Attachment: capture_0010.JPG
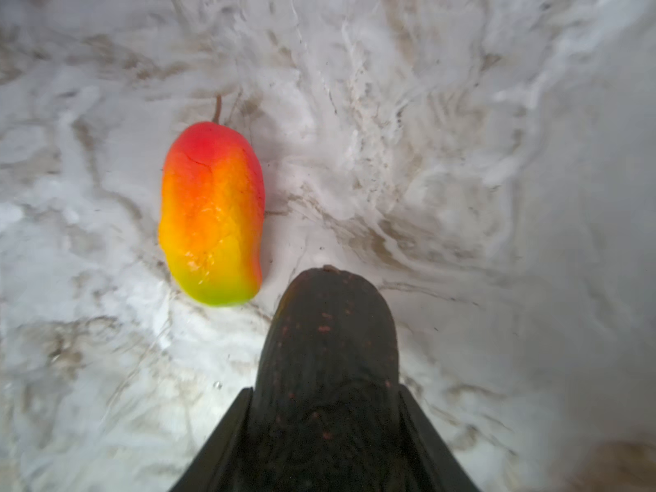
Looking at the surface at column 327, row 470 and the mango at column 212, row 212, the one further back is the mango at column 212, row 212.
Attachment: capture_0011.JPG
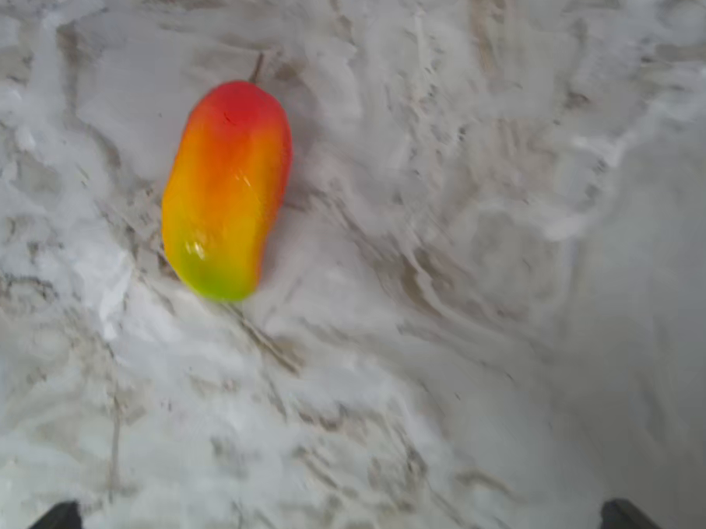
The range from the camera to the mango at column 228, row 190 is 18.7 centimetres.
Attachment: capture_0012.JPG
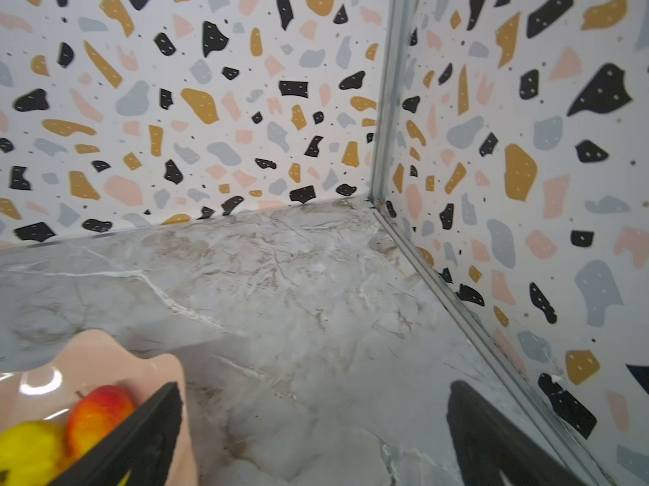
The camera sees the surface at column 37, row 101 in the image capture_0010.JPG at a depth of 16.1 centimetres.
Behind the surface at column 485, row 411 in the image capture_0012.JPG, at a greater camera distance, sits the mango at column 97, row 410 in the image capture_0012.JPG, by 12.8 centimetres.
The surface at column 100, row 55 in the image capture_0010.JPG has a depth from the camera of 16.2 centimetres.
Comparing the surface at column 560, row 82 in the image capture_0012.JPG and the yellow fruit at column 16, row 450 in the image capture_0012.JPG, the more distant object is the surface at column 560, row 82 in the image capture_0012.JPG.
